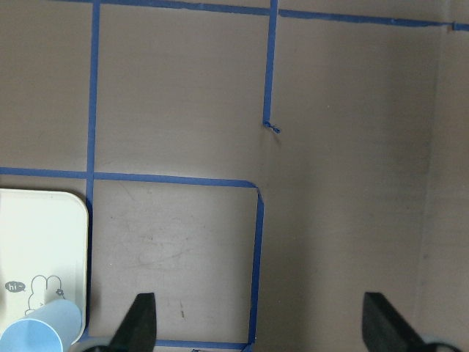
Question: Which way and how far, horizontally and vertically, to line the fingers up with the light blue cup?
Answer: About 11.1 inches left and 6.7 inches down.

